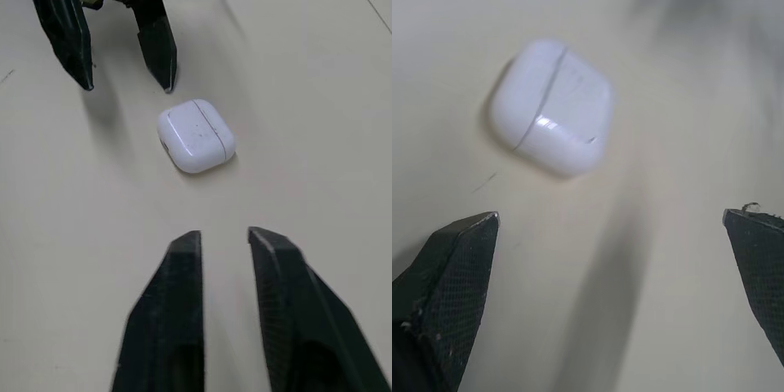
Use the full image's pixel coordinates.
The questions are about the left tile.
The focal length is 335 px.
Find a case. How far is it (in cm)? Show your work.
Location: (196, 135)
Endpoints: (183, 103), (209, 169)
Size in the image = sqrt((209 - 183)**2 + (169 - 103)**2) = 71 px
True size ~ 4.9 cm
Distance from the camera = focal length * true size / size in the image = 335 * 4.9 / 71 = 23.1 cm
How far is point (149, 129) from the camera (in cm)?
23.7
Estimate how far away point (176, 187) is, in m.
0.220
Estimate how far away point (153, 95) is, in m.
0.250
